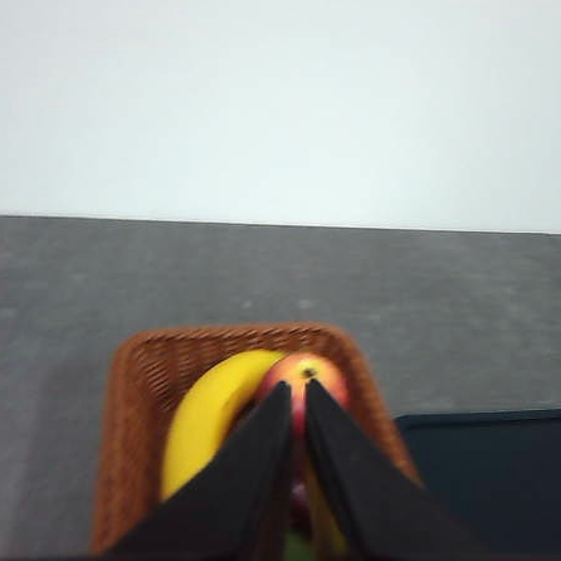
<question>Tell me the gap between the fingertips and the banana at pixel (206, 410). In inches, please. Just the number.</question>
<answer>12.0</answer>
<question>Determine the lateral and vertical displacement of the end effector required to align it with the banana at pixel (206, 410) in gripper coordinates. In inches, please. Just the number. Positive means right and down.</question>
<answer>[-2.6, 6.9]</answer>
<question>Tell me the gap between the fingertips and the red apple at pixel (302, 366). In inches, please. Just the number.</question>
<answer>12.0</answer>
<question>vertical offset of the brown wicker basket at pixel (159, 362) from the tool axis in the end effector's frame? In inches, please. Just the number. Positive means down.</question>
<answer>6.7</answer>
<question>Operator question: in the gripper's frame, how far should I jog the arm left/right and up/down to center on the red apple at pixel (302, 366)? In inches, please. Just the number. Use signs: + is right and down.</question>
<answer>[0.1, 6.0]</answer>
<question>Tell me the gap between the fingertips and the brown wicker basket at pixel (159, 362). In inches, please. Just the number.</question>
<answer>14.3</answer>
